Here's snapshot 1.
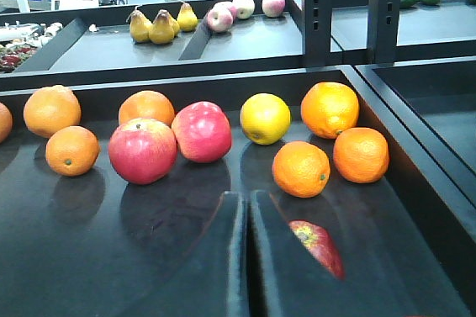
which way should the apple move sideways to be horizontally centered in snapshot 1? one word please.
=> Right.
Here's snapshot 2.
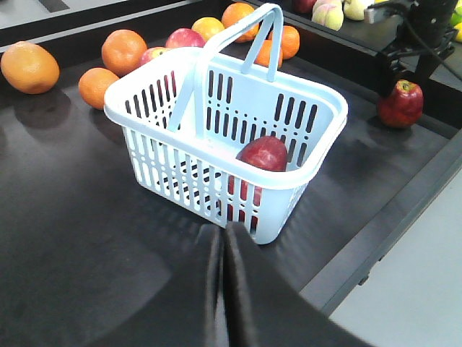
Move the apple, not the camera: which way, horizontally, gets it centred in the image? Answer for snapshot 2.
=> Left.
